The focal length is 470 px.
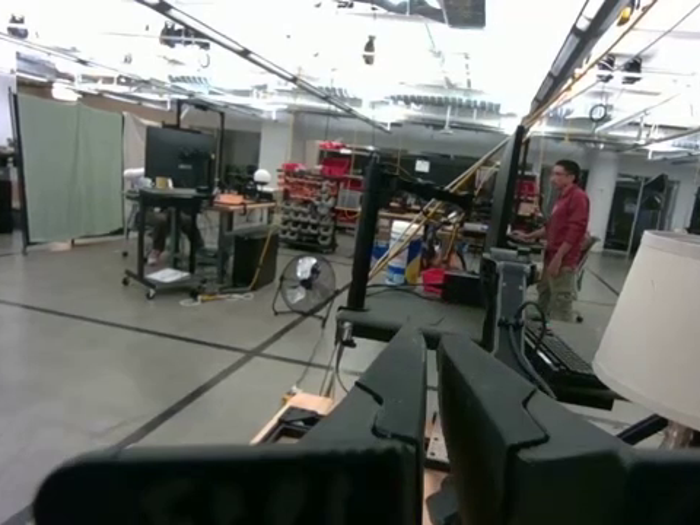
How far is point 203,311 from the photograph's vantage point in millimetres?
3421

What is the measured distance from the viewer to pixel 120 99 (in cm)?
537.7

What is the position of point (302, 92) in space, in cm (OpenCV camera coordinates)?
(-48.5, -178.6, 504.2)

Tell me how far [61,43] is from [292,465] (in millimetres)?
6373

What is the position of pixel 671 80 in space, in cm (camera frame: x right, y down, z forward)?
(295.9, -167.5, 407.1)

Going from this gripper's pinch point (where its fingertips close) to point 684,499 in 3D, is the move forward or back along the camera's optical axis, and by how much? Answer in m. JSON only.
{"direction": "back", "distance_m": 0.074}

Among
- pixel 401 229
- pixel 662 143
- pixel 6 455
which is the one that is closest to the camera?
pixel 401 229

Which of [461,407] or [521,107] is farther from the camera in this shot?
[521,107]

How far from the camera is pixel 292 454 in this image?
36mm

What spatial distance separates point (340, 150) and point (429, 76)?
118.1cm

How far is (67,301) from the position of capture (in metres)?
3.430

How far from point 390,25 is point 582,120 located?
2094mm

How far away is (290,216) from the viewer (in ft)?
16.611

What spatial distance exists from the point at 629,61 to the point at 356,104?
2.640 meters

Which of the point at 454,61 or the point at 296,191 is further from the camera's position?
the point at 296,191

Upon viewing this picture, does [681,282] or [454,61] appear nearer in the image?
[681,282]

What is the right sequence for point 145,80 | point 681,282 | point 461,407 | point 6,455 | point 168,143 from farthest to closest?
point 145,80 → point 168,143 → point 6,455 → point 681,282 → point 461,407

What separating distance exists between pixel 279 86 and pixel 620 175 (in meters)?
3.592

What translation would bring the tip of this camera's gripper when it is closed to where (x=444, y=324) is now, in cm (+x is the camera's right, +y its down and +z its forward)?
(22.0, 13.7, 107.4)

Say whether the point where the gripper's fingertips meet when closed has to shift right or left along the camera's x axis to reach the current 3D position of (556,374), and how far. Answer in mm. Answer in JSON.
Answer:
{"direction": "right", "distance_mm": 462}

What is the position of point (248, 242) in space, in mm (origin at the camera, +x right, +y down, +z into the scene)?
(-845, -165, 4098)

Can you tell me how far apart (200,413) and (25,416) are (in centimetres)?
71.2

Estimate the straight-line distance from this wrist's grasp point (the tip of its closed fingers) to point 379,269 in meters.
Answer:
1.328

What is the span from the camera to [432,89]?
4.696m

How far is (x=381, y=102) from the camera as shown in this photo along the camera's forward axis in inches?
192.24

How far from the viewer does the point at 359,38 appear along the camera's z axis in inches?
184.69

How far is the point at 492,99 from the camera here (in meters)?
4.546
